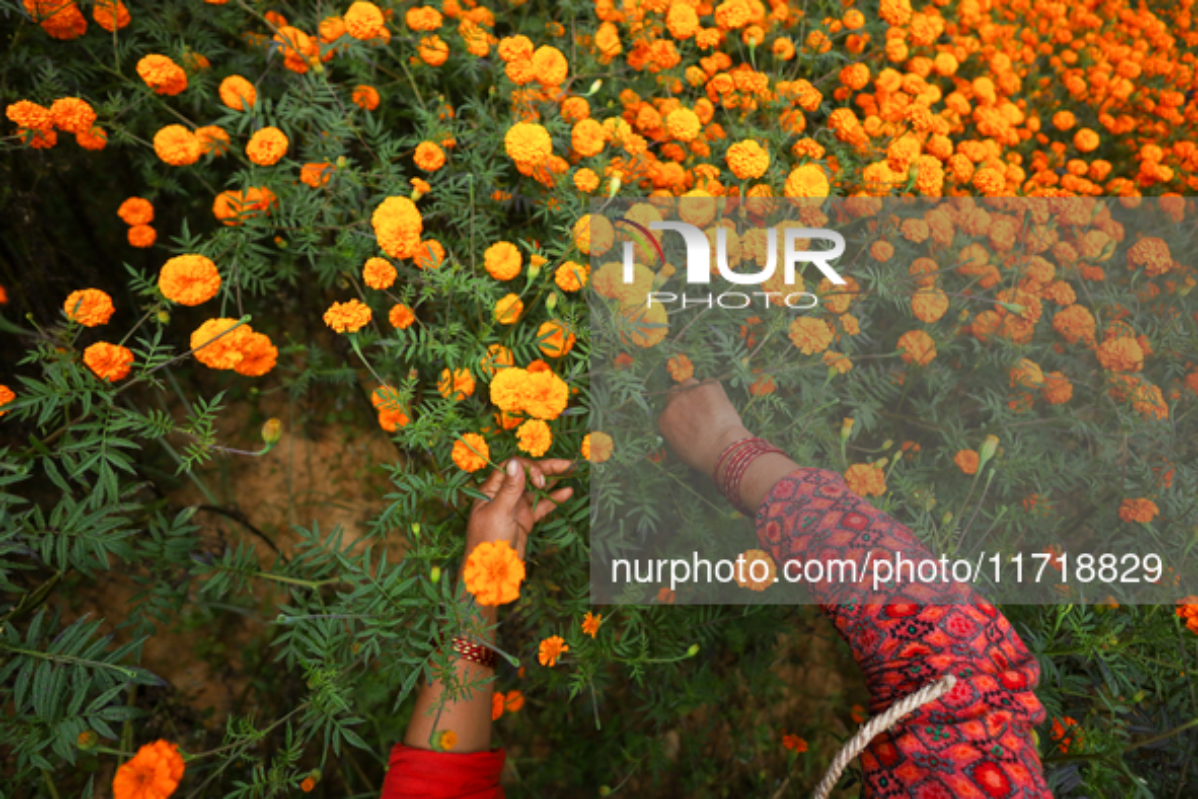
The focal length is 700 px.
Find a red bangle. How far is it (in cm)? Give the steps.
Position in the image: (738, 467)
Endpoints: (724, 497), (755, 437)
Size in pixels = sqrt((755 - 724)^2 + (497 - 437)^2) = 68 px
Real size: about 6.0 cm
Distance = focal length * real size / size in pixels = 700 * 6.0 / 68 = 61.8 cm
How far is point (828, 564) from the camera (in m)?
0.508
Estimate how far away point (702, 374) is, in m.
0.675
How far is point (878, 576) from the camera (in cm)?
49.1
